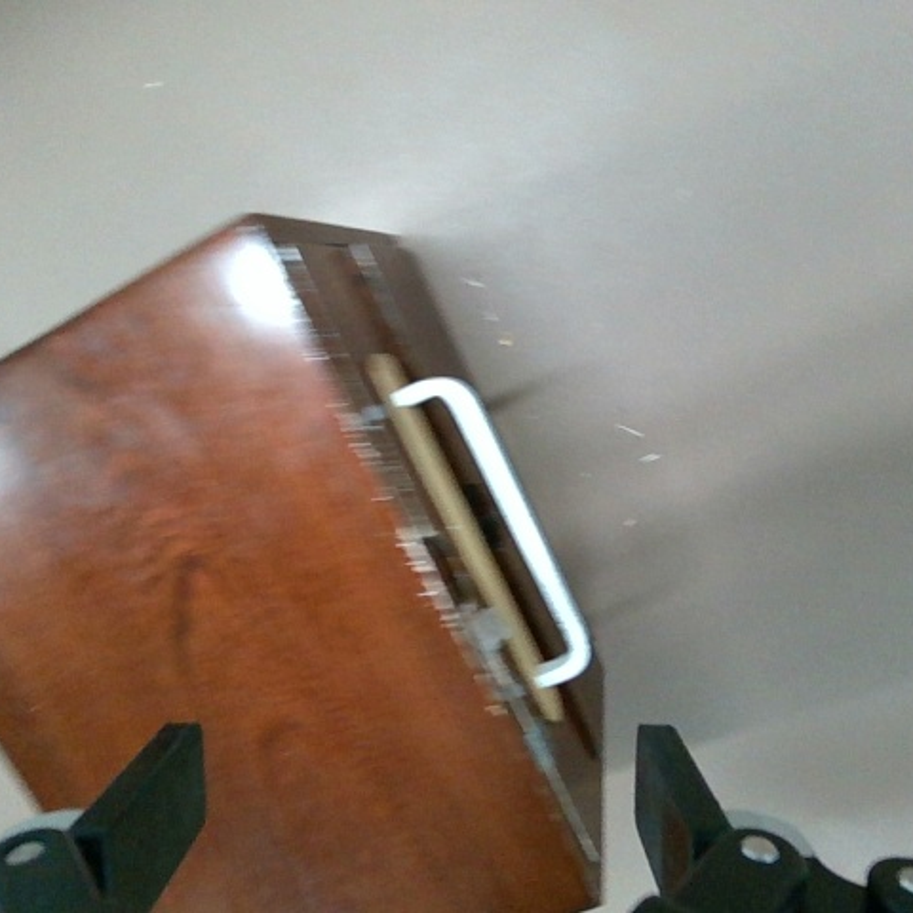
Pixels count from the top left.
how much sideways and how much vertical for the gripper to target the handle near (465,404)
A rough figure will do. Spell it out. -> zero inches to the right, then three inches up
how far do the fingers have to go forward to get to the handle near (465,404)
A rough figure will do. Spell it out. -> seven inches
